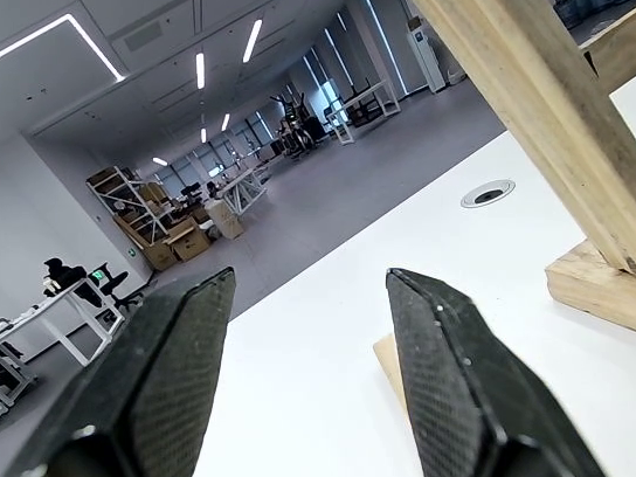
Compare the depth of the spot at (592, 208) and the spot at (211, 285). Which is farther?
spot at (592, 208)
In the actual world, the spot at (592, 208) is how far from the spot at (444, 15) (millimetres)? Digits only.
115
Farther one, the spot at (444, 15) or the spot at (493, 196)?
spot at (493, 196)
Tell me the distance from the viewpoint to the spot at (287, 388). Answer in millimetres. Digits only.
303
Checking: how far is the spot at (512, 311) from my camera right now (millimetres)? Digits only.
250
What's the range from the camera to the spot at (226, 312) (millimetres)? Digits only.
94
